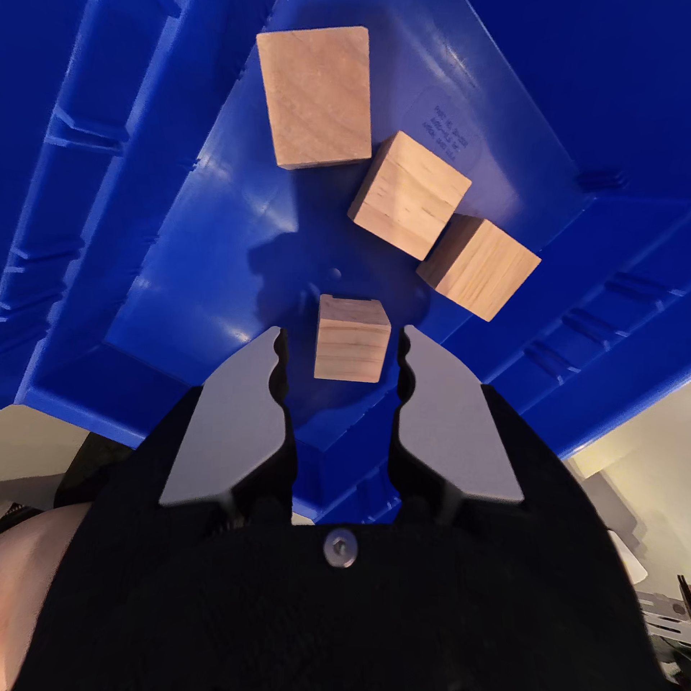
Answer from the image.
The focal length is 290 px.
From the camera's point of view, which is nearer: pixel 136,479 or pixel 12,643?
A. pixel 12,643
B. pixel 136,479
B

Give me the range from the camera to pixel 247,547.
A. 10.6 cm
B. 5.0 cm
B

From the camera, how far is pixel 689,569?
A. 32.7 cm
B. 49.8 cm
B

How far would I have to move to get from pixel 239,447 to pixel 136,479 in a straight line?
2.2 cm

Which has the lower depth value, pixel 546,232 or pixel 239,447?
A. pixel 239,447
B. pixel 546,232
A

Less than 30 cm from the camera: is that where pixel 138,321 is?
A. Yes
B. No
A

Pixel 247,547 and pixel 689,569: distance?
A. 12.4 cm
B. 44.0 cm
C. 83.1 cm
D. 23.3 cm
C

